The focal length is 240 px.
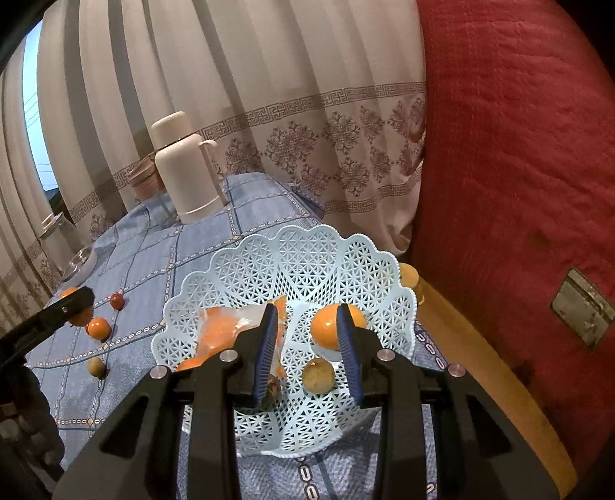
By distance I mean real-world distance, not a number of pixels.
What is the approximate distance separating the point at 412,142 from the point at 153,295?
0.994 m

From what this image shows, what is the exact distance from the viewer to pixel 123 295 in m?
0.327

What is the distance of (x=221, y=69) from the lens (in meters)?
0.523

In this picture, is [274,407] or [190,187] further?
[190,187]

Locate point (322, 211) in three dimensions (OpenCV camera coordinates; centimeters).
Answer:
(5.4, -12.3, 72.1)

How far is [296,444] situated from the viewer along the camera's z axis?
101 mm

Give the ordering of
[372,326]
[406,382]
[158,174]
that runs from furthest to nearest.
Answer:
[158,174], [372,326], [406,382]

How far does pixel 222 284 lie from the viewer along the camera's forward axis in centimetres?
24.4

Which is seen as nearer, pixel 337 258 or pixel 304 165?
pixel 337 258

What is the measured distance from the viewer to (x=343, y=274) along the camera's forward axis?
0.749ft

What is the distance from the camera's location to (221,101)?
578 millimetres

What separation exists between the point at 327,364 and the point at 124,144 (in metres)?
0.752

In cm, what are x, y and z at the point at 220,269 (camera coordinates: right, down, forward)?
(-9.1, 1.9, 24.5)

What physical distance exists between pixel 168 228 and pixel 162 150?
0.617 feet

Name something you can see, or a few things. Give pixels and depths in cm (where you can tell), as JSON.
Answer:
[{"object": "basket", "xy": [308, 254], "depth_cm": 24.9}, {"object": "tan round fruit", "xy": [317, 375], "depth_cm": 15.2}, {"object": "wooden ledge", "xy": [481, 346], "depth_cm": 70.8}, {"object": "red quilted cushion", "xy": [519, 154]}]

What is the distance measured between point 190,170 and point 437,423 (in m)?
0.521

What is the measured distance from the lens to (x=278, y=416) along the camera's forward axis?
0.142 meters

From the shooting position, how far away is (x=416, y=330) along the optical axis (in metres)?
0.189
